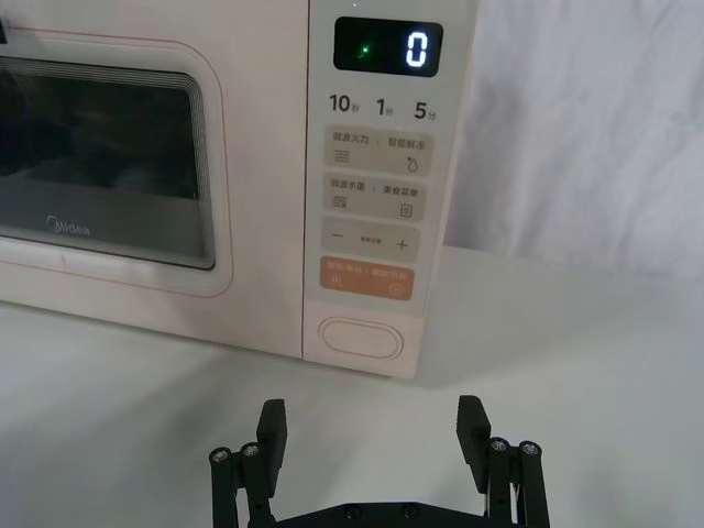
Prompt: Can u tell how long the button is
[metres] A rough figure will do.
Response: That's around 0.06 m.

